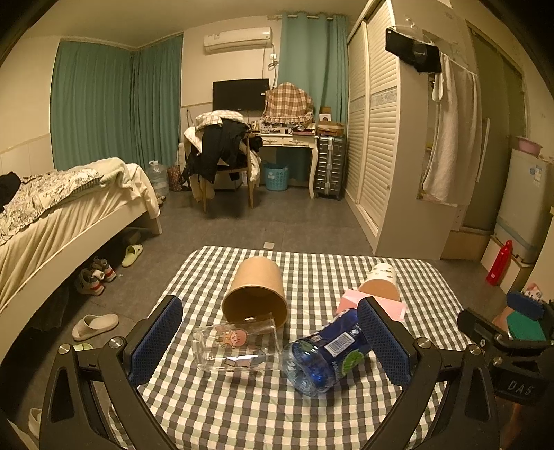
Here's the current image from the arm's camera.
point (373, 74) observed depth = 4.1 feet
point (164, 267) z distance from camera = 3.9 feet
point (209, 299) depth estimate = 1.1 feet
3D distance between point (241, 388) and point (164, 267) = 3.9 feet
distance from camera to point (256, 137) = 6.0 feet
